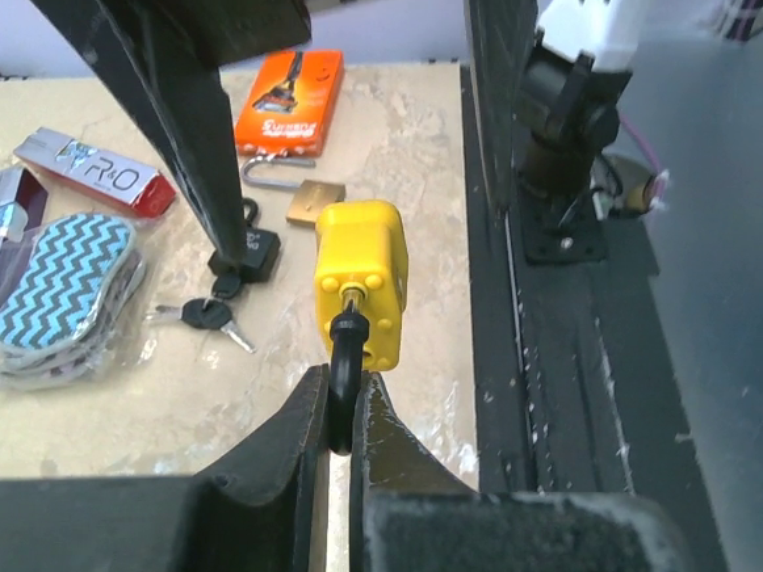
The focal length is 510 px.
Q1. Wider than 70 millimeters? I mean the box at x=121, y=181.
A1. No

